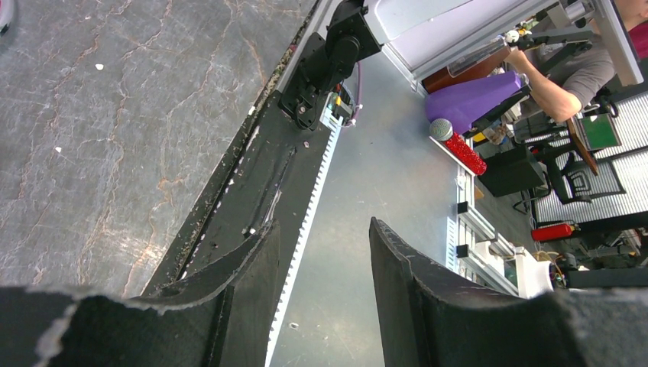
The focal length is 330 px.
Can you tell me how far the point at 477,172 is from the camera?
2.922ft

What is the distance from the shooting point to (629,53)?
76.8 cm

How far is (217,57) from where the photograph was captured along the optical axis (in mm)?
433

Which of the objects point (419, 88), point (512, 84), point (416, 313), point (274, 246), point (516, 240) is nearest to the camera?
point (416, 313)

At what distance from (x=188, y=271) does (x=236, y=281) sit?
0.284m

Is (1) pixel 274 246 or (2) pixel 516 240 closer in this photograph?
(1) pixel 274 246

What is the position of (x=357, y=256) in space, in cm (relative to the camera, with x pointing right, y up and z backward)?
(4.2, -10.7, -49.9)

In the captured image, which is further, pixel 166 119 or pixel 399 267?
pixel 166 119

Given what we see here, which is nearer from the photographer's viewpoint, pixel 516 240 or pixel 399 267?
pixel 399 267

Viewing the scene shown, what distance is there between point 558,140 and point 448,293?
411.2 centimetres

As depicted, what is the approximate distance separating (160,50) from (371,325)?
451 millimetres

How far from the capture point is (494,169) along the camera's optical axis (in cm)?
314.2

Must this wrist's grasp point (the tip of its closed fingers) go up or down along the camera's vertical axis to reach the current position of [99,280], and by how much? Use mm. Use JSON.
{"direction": "down", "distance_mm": 63}

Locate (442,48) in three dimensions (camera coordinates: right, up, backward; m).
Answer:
(0.270, 0.325, -0.785)

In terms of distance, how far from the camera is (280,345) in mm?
371

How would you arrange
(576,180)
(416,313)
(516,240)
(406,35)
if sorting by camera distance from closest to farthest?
(416,313)
(406,35)
(516,240)
(576,180)

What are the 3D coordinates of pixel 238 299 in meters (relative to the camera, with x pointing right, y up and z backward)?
(-0.021, -0.026, -0.076)

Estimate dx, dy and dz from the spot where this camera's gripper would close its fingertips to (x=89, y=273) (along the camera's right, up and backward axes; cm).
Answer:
(-20.0, -5.6, -12.6)

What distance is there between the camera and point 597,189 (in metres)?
3.502

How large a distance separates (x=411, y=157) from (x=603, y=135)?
132.24 inches

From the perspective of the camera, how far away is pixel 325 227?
1.549ft

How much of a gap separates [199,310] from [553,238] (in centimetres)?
458.7

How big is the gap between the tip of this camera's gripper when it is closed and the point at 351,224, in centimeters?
36.6

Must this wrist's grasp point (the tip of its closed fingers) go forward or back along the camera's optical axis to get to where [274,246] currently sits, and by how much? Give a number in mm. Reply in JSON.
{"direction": "back", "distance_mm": 22}

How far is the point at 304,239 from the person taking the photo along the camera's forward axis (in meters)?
0.439

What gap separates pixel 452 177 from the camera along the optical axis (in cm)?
81.5

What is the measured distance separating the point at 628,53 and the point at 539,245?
12.505ft
